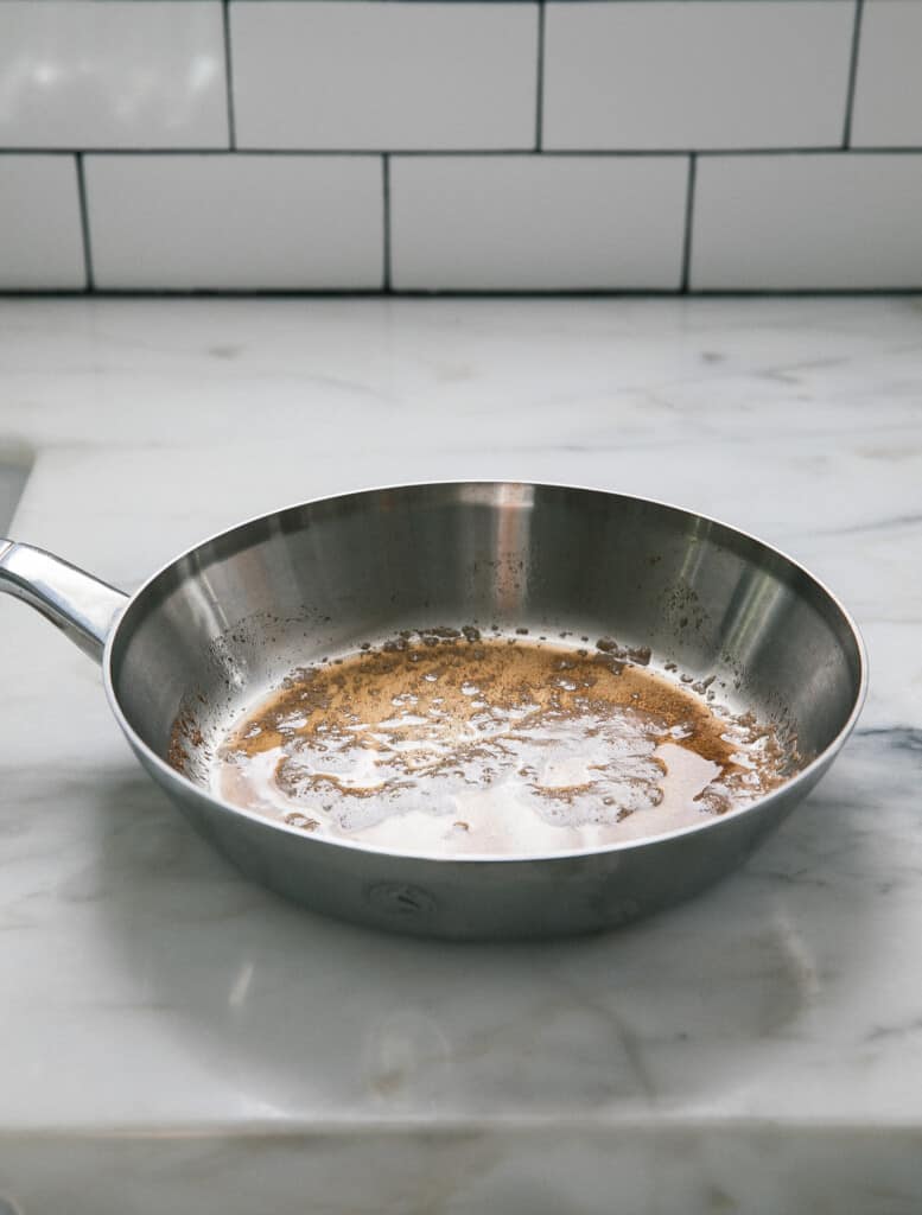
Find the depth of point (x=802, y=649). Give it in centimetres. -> 75.0 centimeters
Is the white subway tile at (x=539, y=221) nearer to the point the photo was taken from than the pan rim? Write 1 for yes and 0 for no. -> 0
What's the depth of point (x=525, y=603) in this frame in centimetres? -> 83.5 centimeters
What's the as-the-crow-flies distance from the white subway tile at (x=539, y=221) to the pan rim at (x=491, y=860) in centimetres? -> 63.3 centimeters
